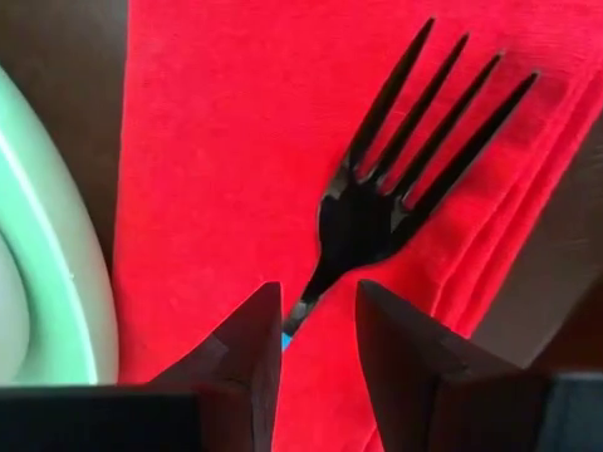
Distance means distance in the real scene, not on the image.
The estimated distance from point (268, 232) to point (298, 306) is 1in.
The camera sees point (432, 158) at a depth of 4in.
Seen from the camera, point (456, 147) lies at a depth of 4in.
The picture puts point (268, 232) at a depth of 5in.
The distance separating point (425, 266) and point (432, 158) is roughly 1in.
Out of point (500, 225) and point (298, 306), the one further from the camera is point (298, 306).
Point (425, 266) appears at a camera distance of 4in.
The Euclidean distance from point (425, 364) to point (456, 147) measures 2in.
